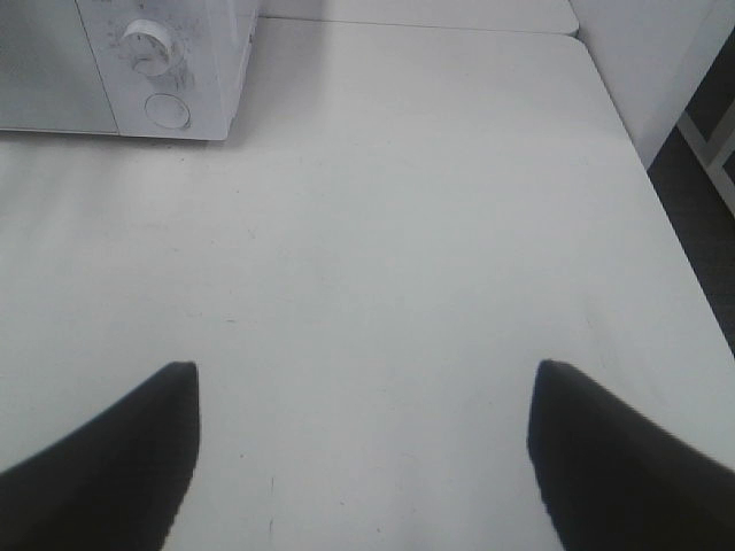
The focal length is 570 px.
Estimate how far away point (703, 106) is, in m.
1.71
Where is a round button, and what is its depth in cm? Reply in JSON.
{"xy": [167, 109], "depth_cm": 48.2}
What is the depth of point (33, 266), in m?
0.43
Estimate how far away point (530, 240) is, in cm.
48.3
